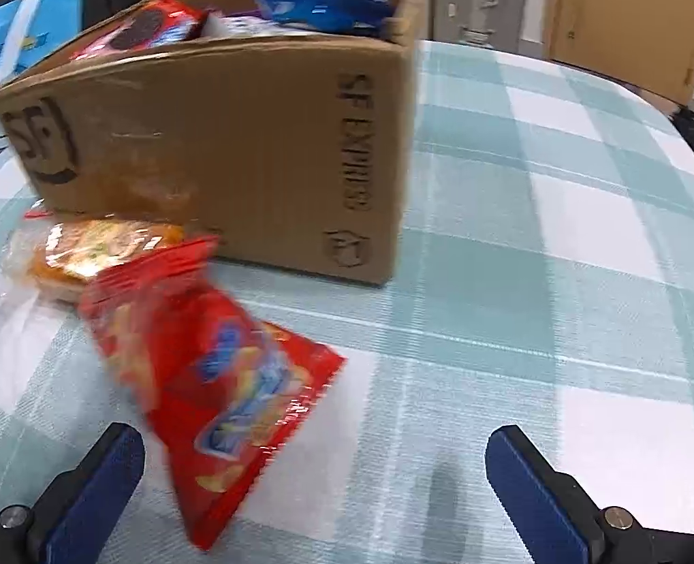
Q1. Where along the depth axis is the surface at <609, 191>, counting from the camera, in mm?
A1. 261 millimetres

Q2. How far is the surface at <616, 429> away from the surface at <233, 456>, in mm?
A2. 159 millimetres

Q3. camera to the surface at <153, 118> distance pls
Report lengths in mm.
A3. 146 millimetres

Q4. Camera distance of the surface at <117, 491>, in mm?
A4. 84 millimetres

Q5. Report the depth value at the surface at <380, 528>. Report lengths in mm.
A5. 128 millimetres

